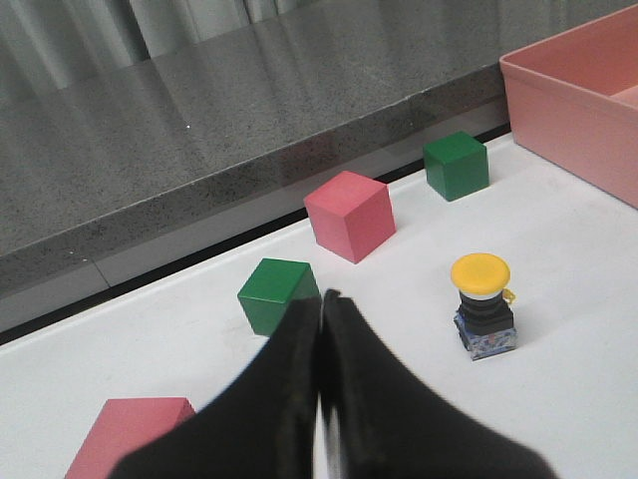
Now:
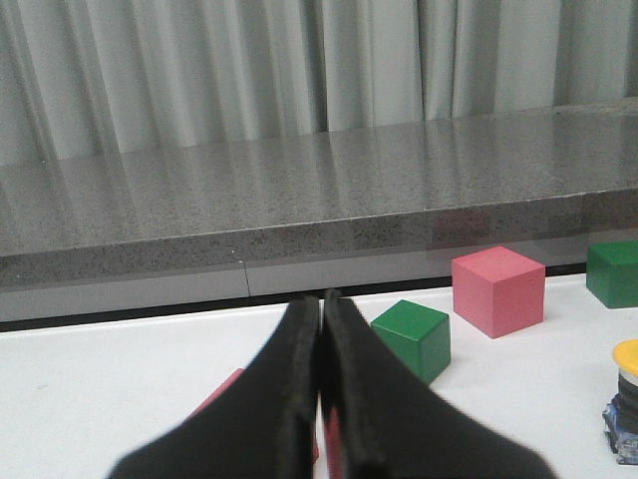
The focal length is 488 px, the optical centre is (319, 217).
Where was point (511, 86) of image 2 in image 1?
out of view
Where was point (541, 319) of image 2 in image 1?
[394, 231]
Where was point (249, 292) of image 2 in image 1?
[108, 284]
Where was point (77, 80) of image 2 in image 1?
out of view
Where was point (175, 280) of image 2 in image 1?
[17, 300]
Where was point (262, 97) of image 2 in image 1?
[59, 34]
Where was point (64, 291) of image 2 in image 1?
out of view
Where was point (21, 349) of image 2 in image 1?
out of view
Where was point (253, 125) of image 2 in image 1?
[60, 70]
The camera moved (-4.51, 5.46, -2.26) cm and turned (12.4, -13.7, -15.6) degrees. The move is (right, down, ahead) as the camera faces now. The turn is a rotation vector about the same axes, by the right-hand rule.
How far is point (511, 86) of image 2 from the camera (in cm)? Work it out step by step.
Same point in image 1: out of view, so can't triangulate
Depth by eye ≈ 116.4 cm
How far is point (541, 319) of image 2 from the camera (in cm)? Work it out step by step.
Same point in image 1: (394, 231)
Lens distortion: small
With the camera's turn undone = (394, 231) rotated by (-12.4, 13.7, 15.6) degrees = (502, 382)
Shift in y = 382 - 319 = 63 px
Pixels from centre = 382 - 217 = 165 px
Depth = (focal length * move down - pixels from centre * move ahead) / shift = (488 * 5.46 - 165 * (-2.26)) / 63 = (2664.48 - (-372.9)) / 63 = 3037.38 / 63 = 48.2 cm
